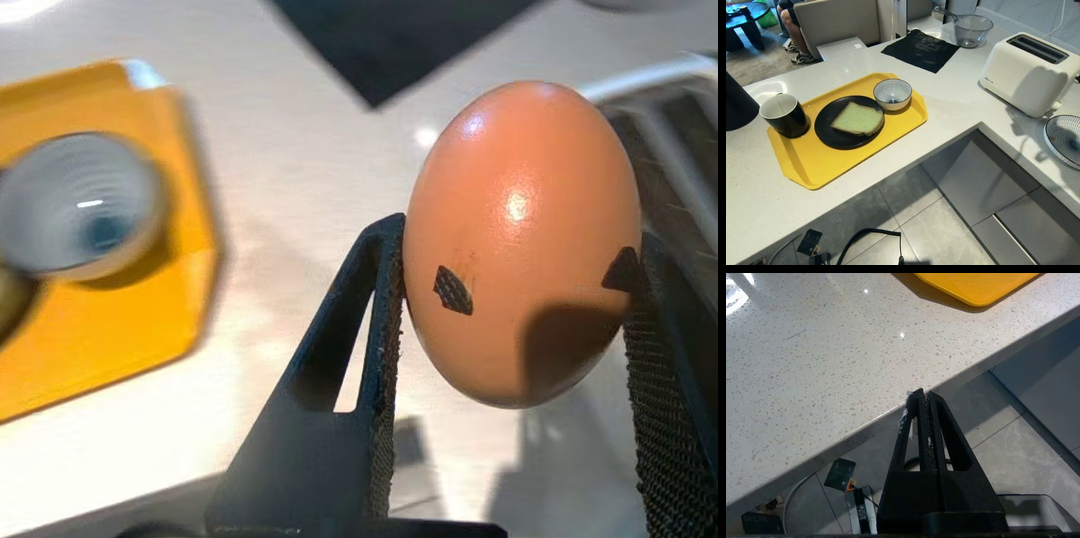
- I need to know: is the spot at 709,210 over 30 in from the camera?
- nope
- Judge whether the small bowl at 73,205 lies more than 9.8 in away from the camera.
- yep
- Guess how far the spot at 135,271 is from the lens. Report lengths in inches. Tell me briefly.
- 20.1 in, roughly.
- Find the real distance, not the image one, between the spot at 9,248 and the small bowl at 73,205. Report lengths in inches. Tell me briefly.
- Close to 2.1 in.
- distance camera the spot at 536,459
Report lengths in inches. Answer in a sentence.
- That's 16.2 in.
